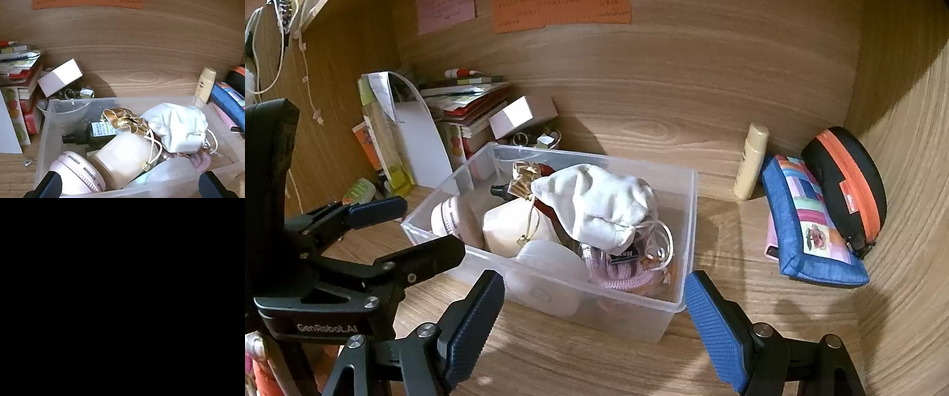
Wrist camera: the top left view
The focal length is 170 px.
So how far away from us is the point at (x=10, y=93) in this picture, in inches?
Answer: Looks like 8.7 in.
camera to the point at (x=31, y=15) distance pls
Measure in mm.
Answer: 263 mm.
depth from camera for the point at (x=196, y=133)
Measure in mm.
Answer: That's 205 mm.
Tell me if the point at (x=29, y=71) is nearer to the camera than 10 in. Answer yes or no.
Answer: Yes.
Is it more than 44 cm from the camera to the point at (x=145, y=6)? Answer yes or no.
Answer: No.
